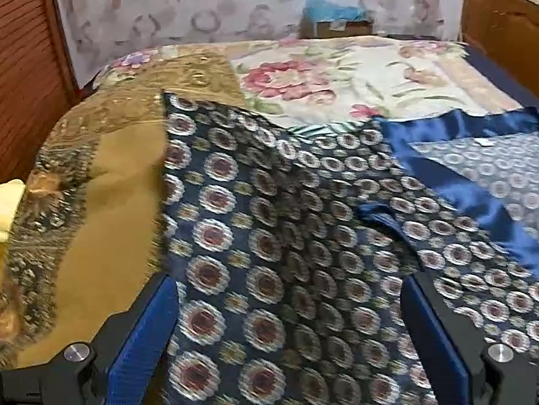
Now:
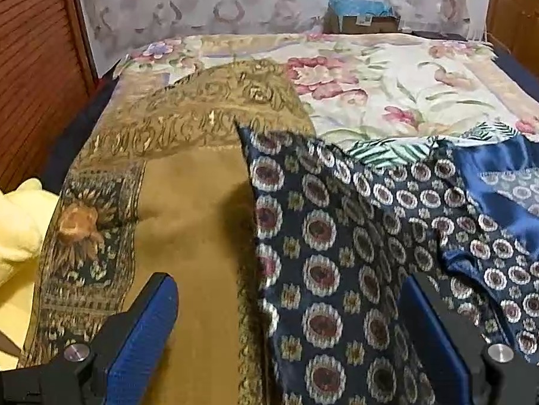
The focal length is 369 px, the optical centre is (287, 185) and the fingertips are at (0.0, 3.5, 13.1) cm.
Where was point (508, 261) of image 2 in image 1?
[431, 215]
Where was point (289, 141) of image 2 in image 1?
[211, 106]
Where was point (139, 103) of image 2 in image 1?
[101, 93]
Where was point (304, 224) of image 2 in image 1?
[208, 162]
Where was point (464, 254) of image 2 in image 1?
[382, 206]
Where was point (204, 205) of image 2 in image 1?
[143, 163]
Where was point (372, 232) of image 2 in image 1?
[277, 178]
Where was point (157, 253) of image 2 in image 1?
[102, 202]
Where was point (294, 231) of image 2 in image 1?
[198, 167]
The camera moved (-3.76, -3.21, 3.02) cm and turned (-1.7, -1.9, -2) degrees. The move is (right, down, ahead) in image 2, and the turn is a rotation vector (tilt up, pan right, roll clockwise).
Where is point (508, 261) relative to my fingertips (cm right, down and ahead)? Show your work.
In image 1: (431, 215)
Lens distortion: too large to triangulate
Depth by eye ≈ 20.5 cm
Right of the camera ≈ 14.3 cm
Down from the camera ≈ 4.9 cm
Offset = (right, down, depth) - fingertips = (14.3, 4.9, 20.5) - (0.0, 3.5, 13.1) = (14.3, 1.4, 7.4) cm
Is that point where the fingertips would close? no
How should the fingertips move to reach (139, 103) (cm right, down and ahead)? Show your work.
In image 1: (101, 93)
Lens distortion: too large to triangulate
Depth by eye ≈ 25.2 cm
Right of the camera ≈ -10.9 cm
Down from the camera ≈ -6.1 cm
Offset = (right, down, depth) - fingertips = (-10.9, -6.1, 25.2) - (0.0, 3.5, 13.1) = (-10.9, -9.6, 12.1) cm
Is that point where the fingertips would close? no
